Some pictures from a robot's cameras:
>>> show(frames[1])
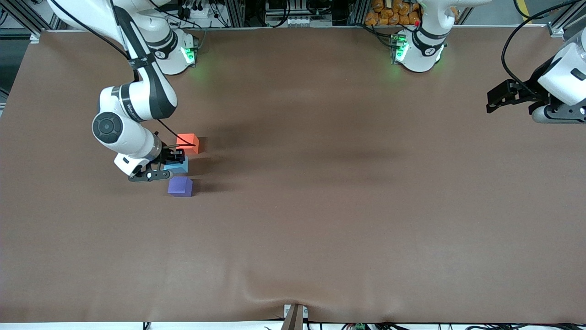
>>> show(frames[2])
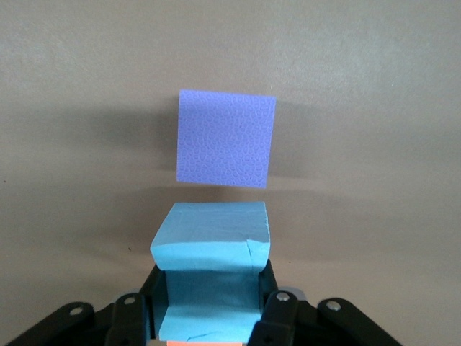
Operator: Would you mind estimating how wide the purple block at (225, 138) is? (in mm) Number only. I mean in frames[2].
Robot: 58
